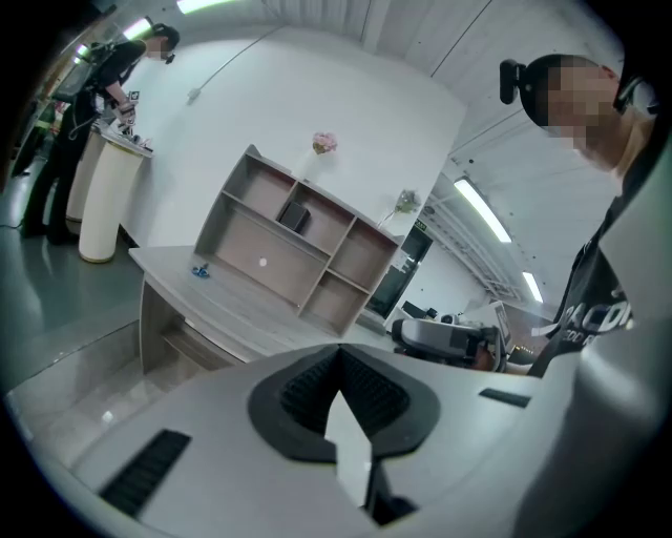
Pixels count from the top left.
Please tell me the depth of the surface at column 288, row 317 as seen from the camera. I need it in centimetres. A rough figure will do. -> 53 cm.
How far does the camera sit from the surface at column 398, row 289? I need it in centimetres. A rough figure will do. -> 310 cm.
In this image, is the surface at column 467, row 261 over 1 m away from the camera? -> Yes.
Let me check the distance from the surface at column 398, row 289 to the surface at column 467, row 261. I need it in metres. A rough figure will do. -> 1.62 m.
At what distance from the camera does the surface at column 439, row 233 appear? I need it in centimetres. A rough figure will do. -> 259 cm.
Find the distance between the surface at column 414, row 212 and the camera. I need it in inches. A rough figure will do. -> 26 in.
